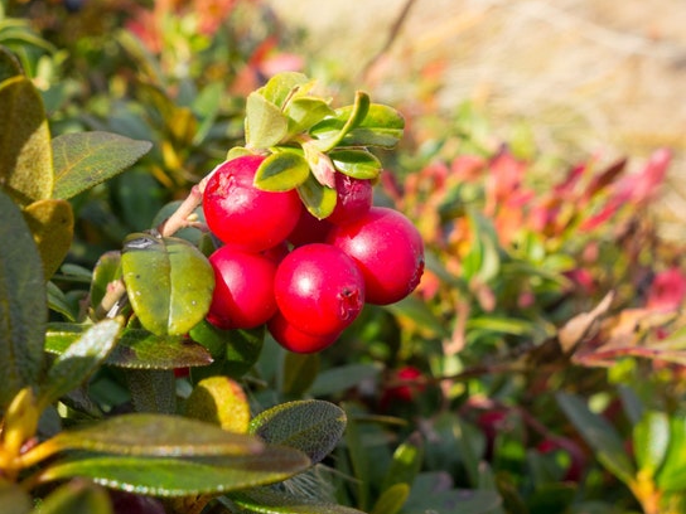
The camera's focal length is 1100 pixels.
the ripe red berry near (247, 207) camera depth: 10.0 centimeters
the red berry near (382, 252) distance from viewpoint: 10.5 centimeters
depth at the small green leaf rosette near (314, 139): 10.6 centimeters
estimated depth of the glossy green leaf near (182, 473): 8.7 centimeters
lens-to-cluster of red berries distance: 10.3 centimeters
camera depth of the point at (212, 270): 10.2 centimeters
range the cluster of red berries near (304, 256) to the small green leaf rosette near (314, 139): 1.2 centimeters
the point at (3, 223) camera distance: 9.2 centimeters
